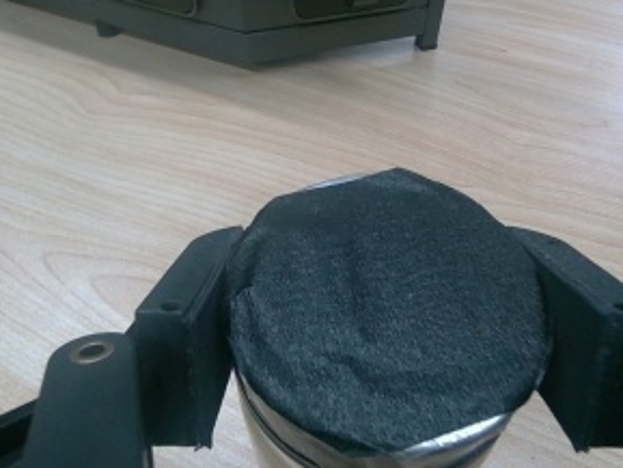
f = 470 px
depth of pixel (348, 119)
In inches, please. 11.9
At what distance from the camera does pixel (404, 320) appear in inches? 2.9
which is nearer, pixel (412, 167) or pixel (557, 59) pixel (412, 167)
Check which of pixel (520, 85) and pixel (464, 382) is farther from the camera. pixel (520, 85)
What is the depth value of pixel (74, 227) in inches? 9.4
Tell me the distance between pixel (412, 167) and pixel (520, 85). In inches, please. 5.2
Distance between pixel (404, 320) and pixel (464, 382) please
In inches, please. 0.5
